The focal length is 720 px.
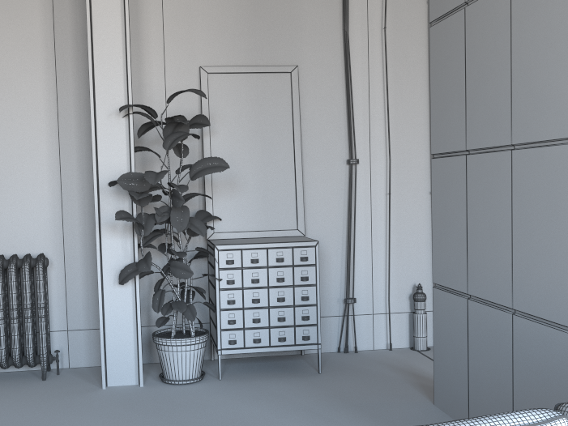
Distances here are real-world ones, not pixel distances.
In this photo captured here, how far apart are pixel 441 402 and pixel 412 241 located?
197 centimetres

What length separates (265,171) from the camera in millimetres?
5945

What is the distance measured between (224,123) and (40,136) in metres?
1.49

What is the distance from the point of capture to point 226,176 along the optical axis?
5.88 metres

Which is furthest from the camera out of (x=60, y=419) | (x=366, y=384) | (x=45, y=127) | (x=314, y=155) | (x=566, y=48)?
(x=314, y=155)

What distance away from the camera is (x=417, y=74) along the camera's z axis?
6269mm

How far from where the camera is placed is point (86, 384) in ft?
17.4

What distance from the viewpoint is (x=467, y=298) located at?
418 cm

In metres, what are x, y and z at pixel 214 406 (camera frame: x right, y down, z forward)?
(-0.46, 1.29, 4.71)

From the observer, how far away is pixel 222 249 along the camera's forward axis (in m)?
5.32

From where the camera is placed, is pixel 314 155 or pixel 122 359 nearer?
pixel 122 359

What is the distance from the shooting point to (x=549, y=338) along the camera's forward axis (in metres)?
3.35

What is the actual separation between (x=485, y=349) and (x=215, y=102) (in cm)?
303

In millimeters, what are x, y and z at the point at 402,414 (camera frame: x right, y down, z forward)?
(738, 1261, 4520)

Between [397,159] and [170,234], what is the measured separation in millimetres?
2134

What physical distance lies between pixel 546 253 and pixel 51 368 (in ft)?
13.4

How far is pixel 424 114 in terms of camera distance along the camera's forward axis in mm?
6295

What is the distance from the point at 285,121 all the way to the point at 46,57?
6.55 feet

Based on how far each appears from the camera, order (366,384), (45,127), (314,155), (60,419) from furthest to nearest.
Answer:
1. (314,155)
2. (45,127)
3. (366,384)
4. (60,419)

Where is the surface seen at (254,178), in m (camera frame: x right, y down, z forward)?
(-0.24, -0.28, 5.93)

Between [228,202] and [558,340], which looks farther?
[228,202]

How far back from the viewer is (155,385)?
5.23m

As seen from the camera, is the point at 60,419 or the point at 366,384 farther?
the point at 366,384
